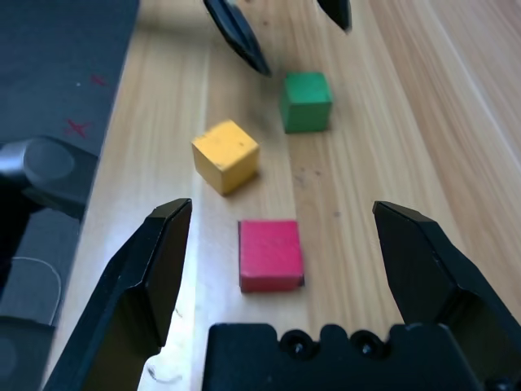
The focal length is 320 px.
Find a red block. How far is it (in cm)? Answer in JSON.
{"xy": [270, 255], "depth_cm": 21.0}
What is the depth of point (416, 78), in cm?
36.6
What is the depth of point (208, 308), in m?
0.226
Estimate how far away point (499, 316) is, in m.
0.071
